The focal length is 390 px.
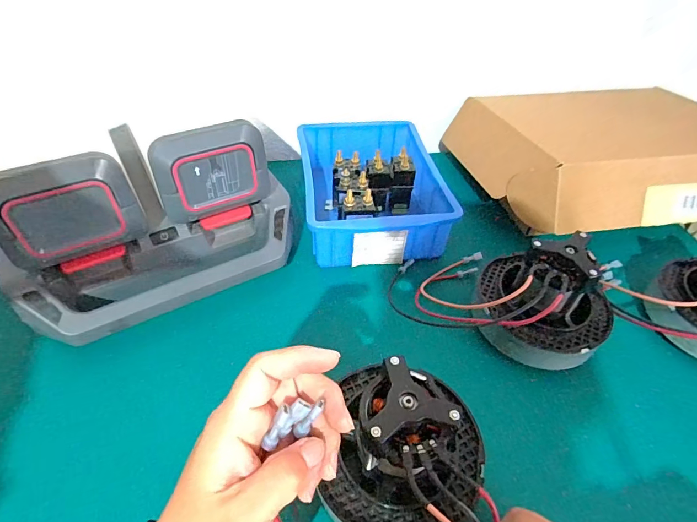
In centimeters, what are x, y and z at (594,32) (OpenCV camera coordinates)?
(42.0, -39.2, 66.7)

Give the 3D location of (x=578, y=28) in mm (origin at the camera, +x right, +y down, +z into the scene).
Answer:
(395, -400, 669)

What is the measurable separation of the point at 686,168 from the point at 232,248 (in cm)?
55.4

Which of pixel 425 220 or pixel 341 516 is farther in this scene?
pixel 425 220

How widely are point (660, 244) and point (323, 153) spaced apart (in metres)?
0.482

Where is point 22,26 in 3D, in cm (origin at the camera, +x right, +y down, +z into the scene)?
(-75.6, -54.6, 90.4)

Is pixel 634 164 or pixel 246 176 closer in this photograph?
pixel 246 176

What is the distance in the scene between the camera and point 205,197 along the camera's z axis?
39.4 cm

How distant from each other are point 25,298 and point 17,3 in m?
0.955

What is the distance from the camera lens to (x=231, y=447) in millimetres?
188

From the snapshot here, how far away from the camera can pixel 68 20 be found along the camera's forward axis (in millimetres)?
966

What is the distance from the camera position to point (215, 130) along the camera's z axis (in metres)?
0.380

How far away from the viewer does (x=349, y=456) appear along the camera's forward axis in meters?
0.281

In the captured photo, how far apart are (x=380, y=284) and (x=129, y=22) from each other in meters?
1.081

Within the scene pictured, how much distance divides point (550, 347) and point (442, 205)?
204 millimetres

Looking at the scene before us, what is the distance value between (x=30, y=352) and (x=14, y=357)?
0.50 inches

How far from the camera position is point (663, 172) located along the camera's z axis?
47.6 centimetres

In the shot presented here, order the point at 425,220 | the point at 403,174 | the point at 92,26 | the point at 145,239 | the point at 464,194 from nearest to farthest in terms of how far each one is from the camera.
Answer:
the point at 145,239 < the point at 425,220 < the point at 403,174 < the point at 464,194 < the point at 92,26

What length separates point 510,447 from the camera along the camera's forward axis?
0.372m

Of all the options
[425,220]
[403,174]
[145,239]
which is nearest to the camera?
[145,239]

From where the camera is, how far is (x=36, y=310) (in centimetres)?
34.4

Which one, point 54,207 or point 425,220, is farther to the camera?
point 425,220

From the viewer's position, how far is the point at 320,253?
0.456 m
